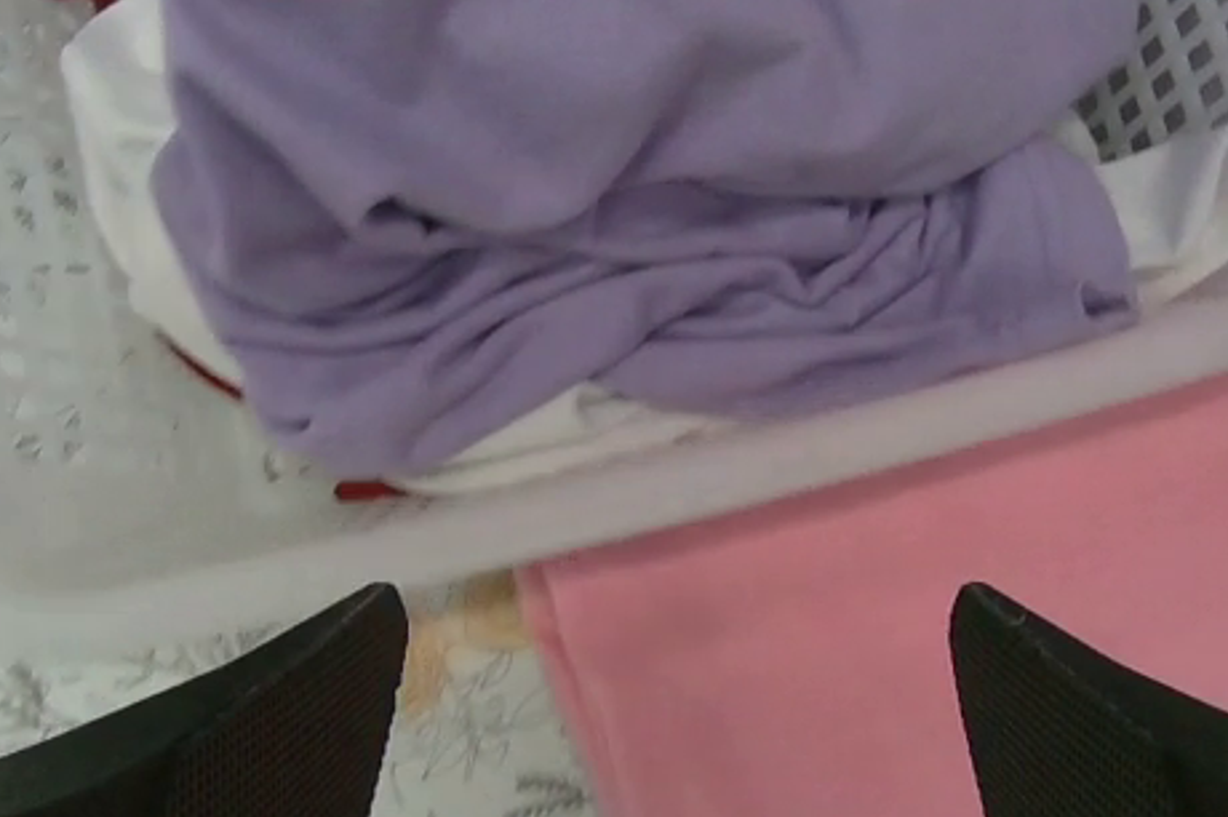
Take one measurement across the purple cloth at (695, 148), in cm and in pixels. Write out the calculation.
Real size ≈ 20.9 cm
Opposite edges: (166, 148), (1058, 148)
Apparent size = 1058 - 166 = 892 px
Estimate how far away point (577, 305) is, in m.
0.24
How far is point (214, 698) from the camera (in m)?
0.10
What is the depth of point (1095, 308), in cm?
22.8
